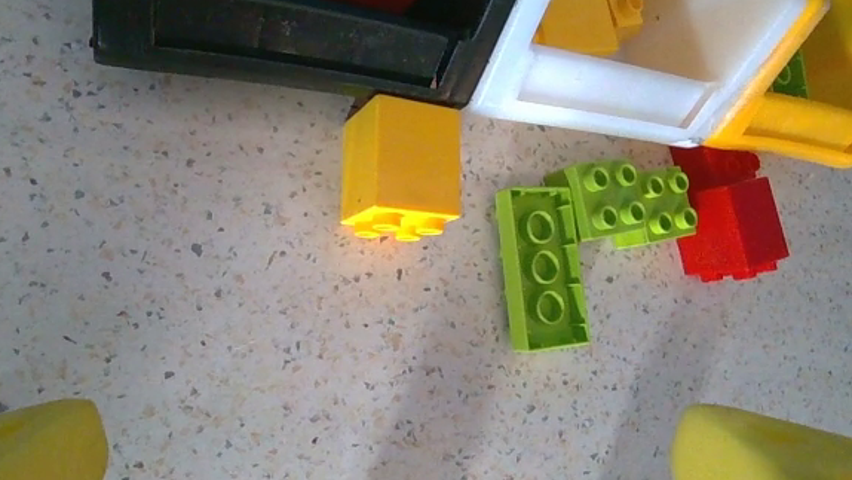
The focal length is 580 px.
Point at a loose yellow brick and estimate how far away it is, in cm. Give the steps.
Location: (401, 170)
Edges: (399, 239), (404, 100)
Size in pixels = sqrt((404 - 399)^2 + (239 - 100)^2) = 139 px
Physical size ≈ 4.9 cm
Depth = focal length * physical size / size in pixels = 580 * 4.9 / 139 = 20.4 cm
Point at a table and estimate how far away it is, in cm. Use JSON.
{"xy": [126, 311], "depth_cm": 17.6}
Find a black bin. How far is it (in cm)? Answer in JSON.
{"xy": [275, 28], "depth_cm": 16.9}
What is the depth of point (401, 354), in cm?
21.0
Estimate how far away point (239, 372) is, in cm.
18.6
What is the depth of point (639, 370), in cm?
25.5
